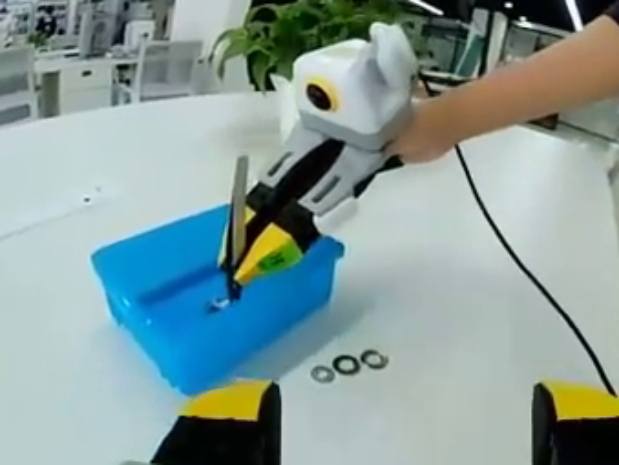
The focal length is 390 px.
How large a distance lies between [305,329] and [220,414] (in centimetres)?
20.1

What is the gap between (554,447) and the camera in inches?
2.55

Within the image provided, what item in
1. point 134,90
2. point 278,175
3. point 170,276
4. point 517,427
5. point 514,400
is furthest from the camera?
point 134,90

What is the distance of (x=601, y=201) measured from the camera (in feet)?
2.167

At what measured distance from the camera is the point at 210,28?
2996 millimetres

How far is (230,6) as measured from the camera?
2822 millimetres

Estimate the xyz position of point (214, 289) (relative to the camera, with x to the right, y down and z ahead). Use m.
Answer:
(-0.082, 0.047, 0.318)

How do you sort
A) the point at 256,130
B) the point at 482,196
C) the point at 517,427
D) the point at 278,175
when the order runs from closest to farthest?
the point at 517,427
the point at 278,175
the point at 482,196
the point at 256,130

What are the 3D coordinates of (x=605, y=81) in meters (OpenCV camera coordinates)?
(0.221, -0.118, 0.215)

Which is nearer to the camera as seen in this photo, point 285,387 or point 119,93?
point 285,387

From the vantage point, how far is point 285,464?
18.5 centimetres

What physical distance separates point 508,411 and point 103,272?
0.293 meters

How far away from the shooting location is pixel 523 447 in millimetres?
187

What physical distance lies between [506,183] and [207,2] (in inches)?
129.79

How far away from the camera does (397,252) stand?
1.329 feet

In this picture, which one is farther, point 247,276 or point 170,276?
point 170,276

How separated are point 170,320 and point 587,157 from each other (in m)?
1.420

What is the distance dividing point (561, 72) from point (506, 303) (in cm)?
21.9

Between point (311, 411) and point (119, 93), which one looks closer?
point (311, 411)

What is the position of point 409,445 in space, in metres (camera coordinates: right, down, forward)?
(0.052, 0.127, 0.198)

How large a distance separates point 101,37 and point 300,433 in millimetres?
3572

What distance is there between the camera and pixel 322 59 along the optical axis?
237 millimetres

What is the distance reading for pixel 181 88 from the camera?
2564 mm
